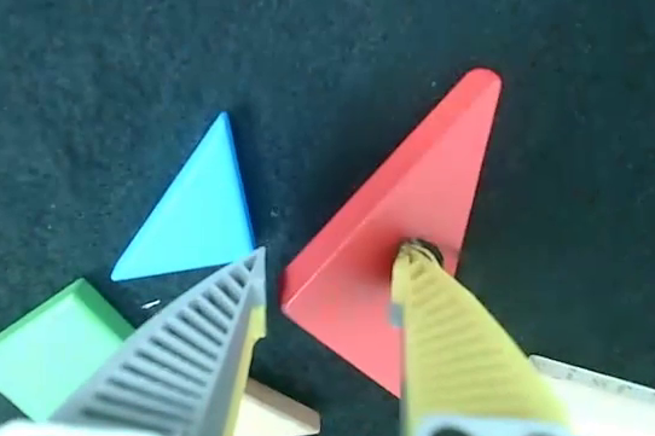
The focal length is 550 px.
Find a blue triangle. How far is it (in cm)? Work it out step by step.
Location: (190, 213)
Endpoints: (164, 193), (250, 252)
Apparent size = sqrt((250 - 164)**2 + (252 - 193)**2) = 104 px
Actual size ~ 2.3 cm
Depth = focal length * actual size / apparent size = 550 * 2.3 / 104 = 12.2 cm
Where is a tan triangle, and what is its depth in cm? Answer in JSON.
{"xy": [279, 420], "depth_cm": 13.6}
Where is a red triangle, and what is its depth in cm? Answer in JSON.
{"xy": [424, 190], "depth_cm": 11.5}
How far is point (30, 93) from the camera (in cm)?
10.6
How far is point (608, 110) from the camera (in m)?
0.109
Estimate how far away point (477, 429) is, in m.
0.074
